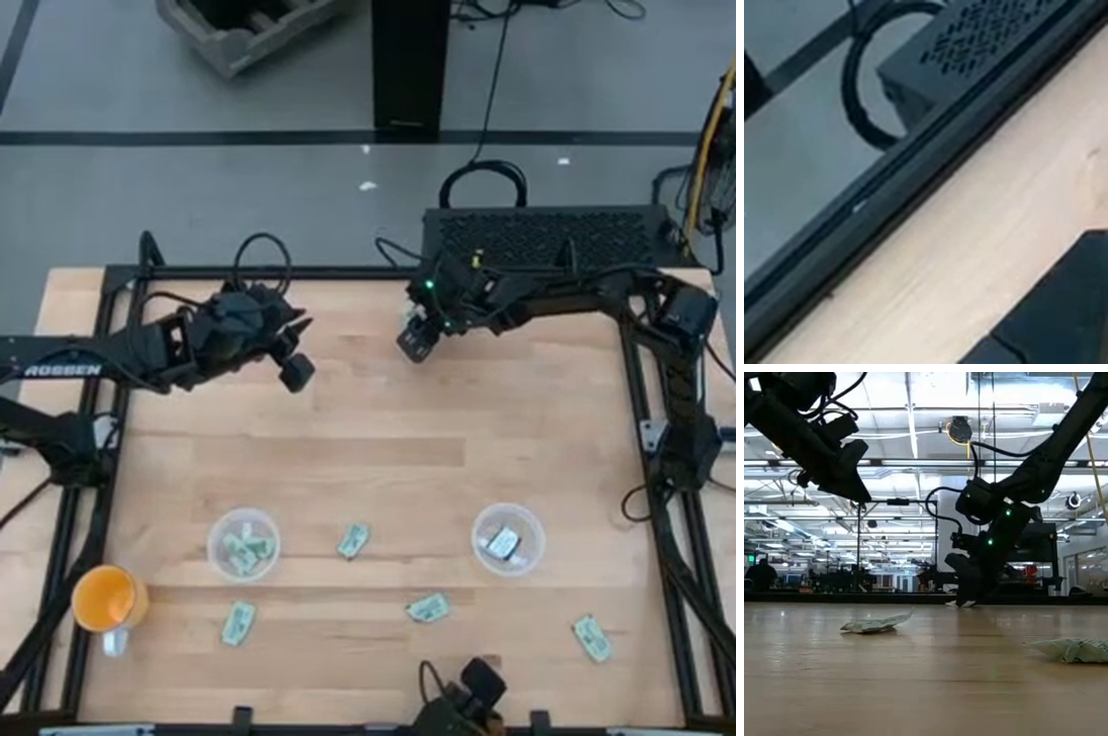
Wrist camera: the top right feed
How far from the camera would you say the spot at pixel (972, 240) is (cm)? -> Maybe 33.6 cm.
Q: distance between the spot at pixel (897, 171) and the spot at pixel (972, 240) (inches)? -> It's about 1.7 in.
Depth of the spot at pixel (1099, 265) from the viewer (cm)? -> Roughly 9.1 cm from the viewpoint.
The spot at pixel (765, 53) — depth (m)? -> 1.893 m from the camera.
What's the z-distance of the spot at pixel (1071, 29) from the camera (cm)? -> It's about 37.4 cm away.
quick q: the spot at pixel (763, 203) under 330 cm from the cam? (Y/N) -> Y
